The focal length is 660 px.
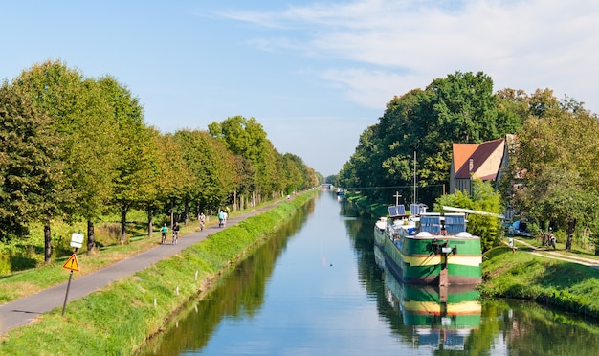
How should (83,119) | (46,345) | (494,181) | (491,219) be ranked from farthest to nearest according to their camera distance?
1. (494,181)
2. (491,219)
3. (83,119)
4. (46,345)

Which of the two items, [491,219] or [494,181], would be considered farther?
[494,181]

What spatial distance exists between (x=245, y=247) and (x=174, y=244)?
44.3 feet

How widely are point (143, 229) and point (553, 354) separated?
57.0 metres

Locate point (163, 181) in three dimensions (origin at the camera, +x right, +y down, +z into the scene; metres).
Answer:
(-11.77, 0.29, 56.62)

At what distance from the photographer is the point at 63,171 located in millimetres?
40406

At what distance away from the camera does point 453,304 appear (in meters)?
39.6

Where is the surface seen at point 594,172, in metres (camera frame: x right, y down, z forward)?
(22.54, -0.40, 50.09)

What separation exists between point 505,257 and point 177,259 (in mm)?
22709

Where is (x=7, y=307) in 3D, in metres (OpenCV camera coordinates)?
(-11.71, 5.20, 26.28)

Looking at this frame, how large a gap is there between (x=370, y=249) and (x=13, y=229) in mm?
45201

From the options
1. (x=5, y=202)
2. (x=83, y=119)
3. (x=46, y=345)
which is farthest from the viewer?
(x=83, y=119)

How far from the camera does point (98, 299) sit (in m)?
28.4

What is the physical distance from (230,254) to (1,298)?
30.7m

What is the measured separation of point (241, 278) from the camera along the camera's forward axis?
48688 mm

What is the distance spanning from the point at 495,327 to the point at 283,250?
123ft

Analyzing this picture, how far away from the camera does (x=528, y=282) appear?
3984cm

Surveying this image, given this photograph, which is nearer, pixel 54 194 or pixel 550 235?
pixel 54 194

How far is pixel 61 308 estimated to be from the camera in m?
25.8

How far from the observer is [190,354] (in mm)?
27484

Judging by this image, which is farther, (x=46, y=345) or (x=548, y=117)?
(x=548, y=117)

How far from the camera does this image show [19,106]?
34781 millimetres

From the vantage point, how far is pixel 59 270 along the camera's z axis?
3566cm
